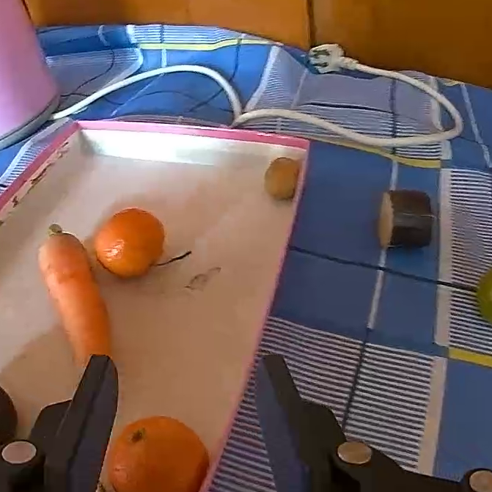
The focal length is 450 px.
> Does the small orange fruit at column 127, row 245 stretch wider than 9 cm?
no
